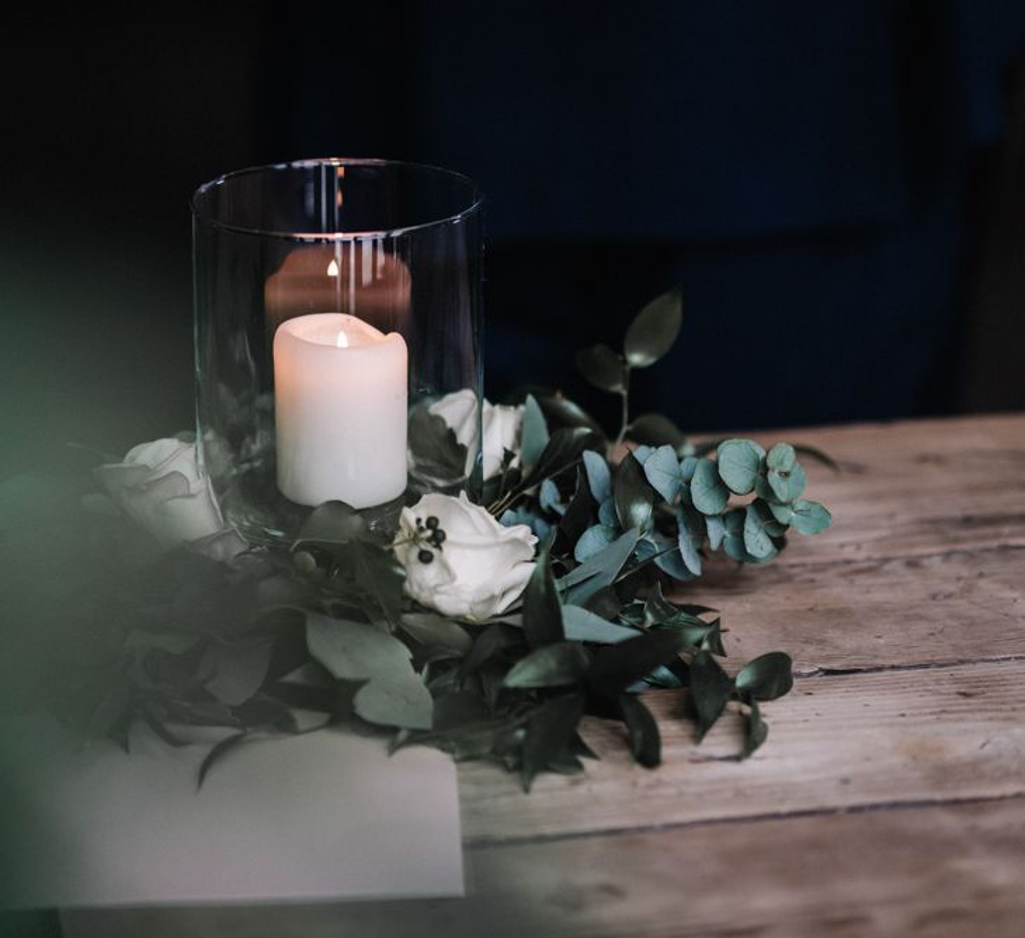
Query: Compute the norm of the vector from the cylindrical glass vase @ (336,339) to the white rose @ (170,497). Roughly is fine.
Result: Around 5 inches
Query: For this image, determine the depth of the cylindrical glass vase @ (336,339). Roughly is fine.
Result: Around 40 inches
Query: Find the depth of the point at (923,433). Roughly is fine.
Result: Around 55 inches
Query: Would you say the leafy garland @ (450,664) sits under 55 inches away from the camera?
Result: Yes
